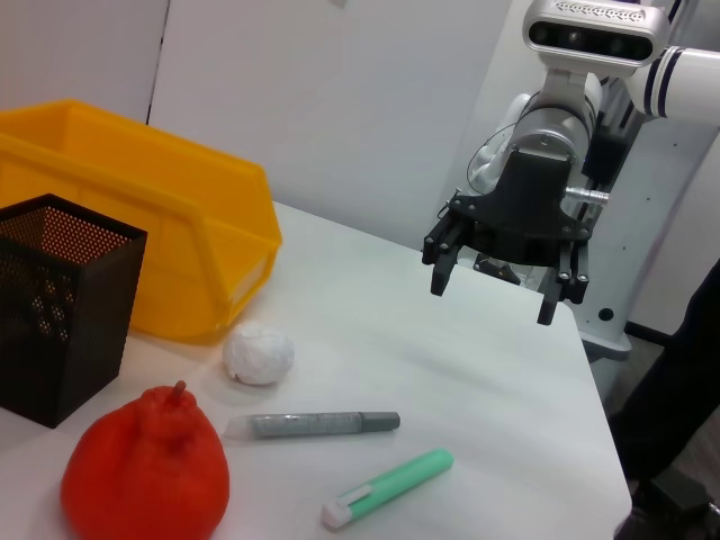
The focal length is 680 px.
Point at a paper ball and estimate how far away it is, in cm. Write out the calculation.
Position in the image: (259, 353)
Edges: (224, 343), (289, 367)
Size in pixels = sqrt((289 - 224)^2 + (367 - 343)^2) = 69 px
Real size: about 5.1 cm
Distance from the camera = focal length * real size / size in pixels = 680 * 5.1 / 69 = 50.3 cm
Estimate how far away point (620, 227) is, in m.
2.00
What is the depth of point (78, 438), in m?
0.41
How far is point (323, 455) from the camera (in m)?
0.46
